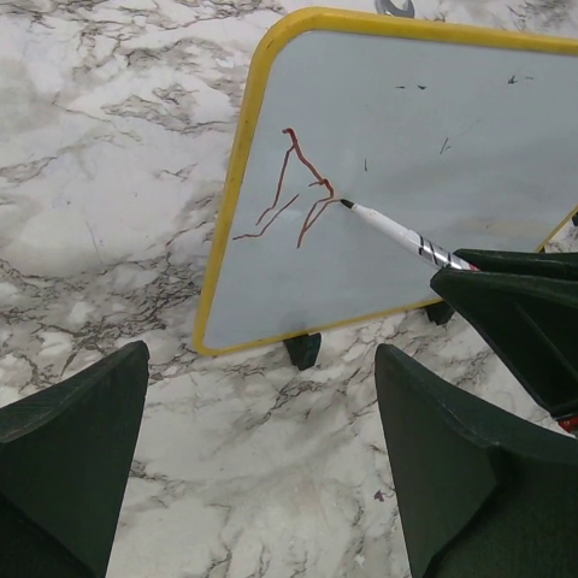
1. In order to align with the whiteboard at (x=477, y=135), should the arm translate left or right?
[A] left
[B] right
[B] right
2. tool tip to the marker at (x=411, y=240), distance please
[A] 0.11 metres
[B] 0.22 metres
[A] 0.11 metres
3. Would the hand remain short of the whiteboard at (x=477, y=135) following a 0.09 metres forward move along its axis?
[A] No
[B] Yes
[B] Yes
